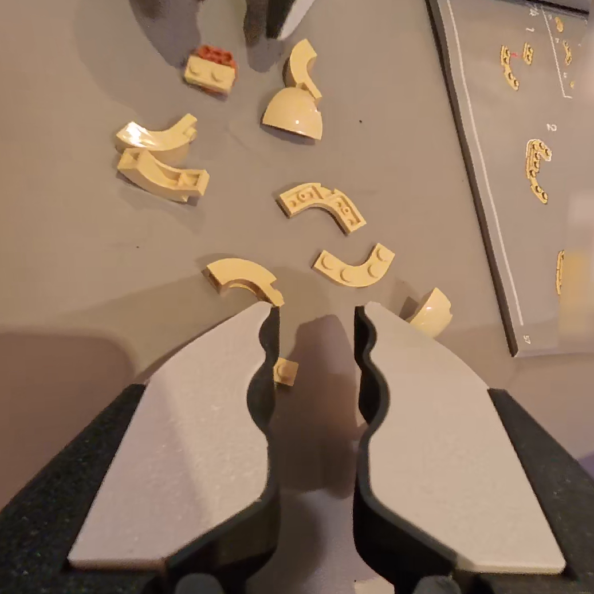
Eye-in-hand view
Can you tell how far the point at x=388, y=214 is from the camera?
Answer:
18.5cm or so.
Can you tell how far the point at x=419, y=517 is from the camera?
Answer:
6.5cm or so.
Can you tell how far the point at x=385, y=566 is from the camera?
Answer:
7.0cm or so.
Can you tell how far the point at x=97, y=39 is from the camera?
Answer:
17.2cm or so.
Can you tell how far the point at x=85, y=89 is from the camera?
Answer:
16.4cm or so.
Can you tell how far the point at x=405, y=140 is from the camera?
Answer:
20.0cm or so.
